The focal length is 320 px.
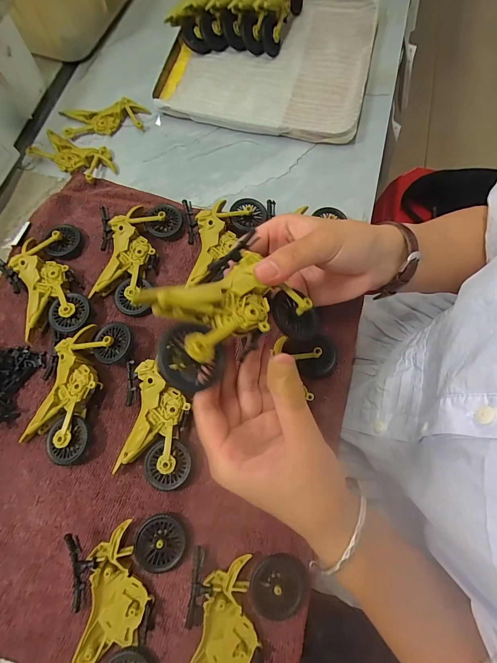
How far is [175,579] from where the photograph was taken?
23.4cm

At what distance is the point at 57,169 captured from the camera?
351 millimetres

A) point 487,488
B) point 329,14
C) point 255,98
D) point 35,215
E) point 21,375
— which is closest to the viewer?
point 487,488

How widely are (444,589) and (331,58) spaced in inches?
21.72

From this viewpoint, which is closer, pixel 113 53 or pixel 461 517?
pixel 461 517

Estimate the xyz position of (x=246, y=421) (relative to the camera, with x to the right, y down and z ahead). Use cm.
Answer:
(-0.1, 6.0, 21.1)

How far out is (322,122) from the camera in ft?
1.197

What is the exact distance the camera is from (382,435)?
31.6 cm

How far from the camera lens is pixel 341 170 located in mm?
353

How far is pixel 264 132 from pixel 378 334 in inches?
10.65

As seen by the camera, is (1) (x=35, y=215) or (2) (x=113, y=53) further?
(2) (x=113, y=53)

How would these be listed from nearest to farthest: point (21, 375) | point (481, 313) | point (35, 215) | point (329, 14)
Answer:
point (481, 313), point (21, 375), point (35, 215), point (329, 14)

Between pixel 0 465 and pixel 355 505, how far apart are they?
0.896ft

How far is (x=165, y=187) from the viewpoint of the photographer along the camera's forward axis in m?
0.347

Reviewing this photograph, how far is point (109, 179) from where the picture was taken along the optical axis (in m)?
0.350

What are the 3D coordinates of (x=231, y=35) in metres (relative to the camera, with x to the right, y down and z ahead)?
(-0.021, -0.363, 0.388)

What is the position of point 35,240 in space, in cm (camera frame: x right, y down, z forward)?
(-21.0, -9.0, 31.3)

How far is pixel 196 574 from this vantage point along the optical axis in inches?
8.81

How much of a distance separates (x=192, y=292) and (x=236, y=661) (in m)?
0.247

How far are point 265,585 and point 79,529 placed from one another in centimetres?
14.5

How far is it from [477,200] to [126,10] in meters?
0.668

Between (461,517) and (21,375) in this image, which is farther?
(21,375)

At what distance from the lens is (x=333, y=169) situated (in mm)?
355
